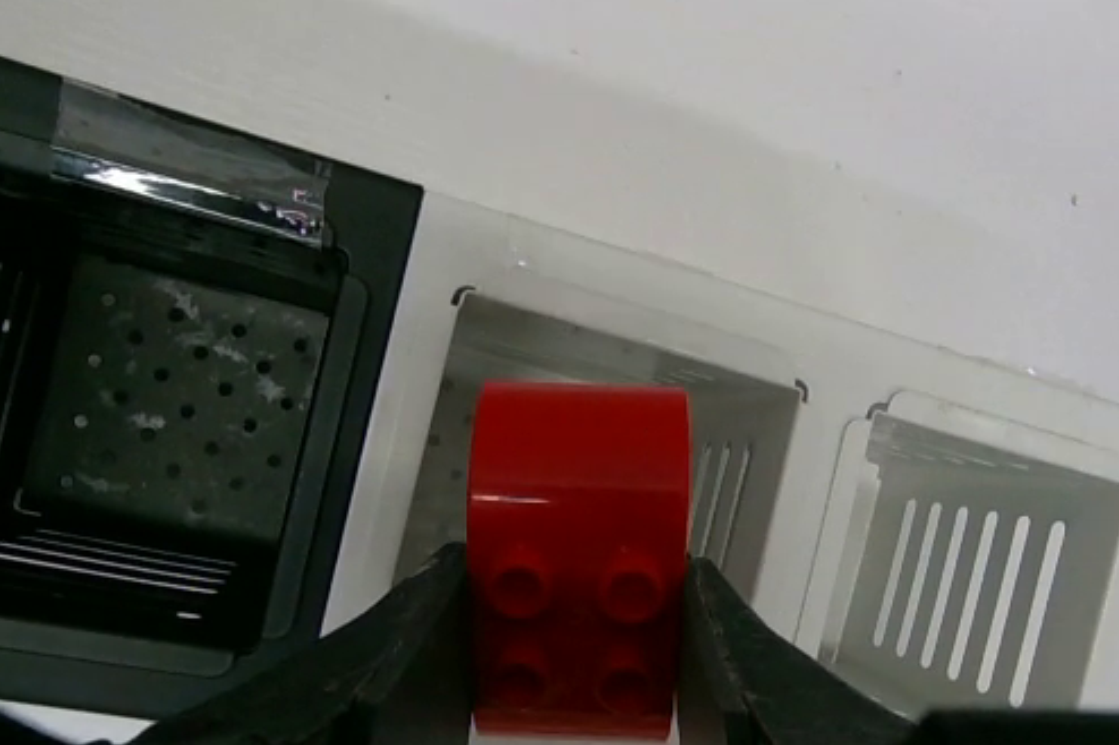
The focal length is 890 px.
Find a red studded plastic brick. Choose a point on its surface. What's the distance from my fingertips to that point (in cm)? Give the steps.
Where the fingertips would meet: pixel (575, 572), depth ≈ 14.9 cm
Red studded plastic brick: pixel (578, 465), depth ≈ 12.8 cm
Forward = object depth − fingertip depth = 12.8 − 14.9 = -2.1 cm
Right of the fingertips ≈ 0.1 cm
Down from the fingertips ≈ -1.8 cm
Distance = √(forward² + right² + down²) = √((-2.1)² + 0.1² + (-1.8)²) = 2.8 cm
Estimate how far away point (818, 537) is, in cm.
19.1
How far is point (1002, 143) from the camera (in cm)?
34.8
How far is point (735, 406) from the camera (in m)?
0.213
